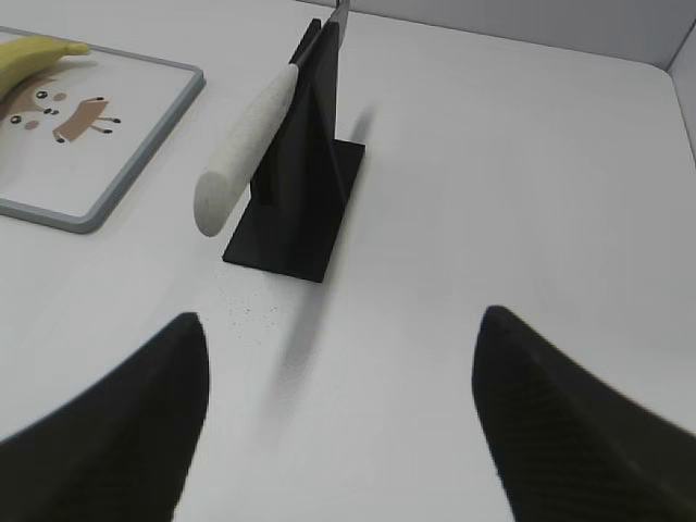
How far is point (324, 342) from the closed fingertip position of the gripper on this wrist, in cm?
24.8

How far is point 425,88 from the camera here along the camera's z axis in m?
0.556

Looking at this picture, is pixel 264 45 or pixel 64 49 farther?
pixel 264 45

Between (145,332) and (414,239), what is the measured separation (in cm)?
21.0

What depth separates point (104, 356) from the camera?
13.74 inches

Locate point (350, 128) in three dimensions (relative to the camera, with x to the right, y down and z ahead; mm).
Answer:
(0, -107, 508)

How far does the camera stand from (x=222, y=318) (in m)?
0.371

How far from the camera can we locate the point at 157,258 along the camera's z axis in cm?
40.0

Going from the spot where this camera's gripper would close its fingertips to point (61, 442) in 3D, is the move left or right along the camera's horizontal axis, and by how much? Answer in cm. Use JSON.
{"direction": "left", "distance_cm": 3.7}

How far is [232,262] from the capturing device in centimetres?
40.0

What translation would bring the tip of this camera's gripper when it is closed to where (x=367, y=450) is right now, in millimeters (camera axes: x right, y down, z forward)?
(11, 100, 200)

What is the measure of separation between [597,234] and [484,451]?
215 mm

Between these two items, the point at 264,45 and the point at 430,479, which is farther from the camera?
the point at 264,45

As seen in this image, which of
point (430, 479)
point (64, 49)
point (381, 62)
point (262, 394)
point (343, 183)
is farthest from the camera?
point (381, 62)

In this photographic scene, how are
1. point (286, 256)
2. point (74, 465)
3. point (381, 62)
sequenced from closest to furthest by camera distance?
point (74, 465) → point (286, 256) → point (381, 62)

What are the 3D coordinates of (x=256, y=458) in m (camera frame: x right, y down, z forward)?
(-0.055, 0.127, 0.315)

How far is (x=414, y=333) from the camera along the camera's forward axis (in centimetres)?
37.3

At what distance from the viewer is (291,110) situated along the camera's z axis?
0.330m

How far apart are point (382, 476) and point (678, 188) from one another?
0.372 meters

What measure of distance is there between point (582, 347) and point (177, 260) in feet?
0.977

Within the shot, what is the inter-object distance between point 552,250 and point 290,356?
0.737 feet

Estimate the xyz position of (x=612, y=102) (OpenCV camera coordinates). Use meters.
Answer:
(0.273, -0.144, 0.560)

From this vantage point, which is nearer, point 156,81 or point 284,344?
point 284,344

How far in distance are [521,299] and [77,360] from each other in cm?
30.8

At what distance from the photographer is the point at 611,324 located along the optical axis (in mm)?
388

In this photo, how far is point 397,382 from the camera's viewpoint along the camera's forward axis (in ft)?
1.148

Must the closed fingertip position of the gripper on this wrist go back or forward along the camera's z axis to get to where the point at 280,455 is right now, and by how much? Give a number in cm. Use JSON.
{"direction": "forward", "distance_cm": 19.6}
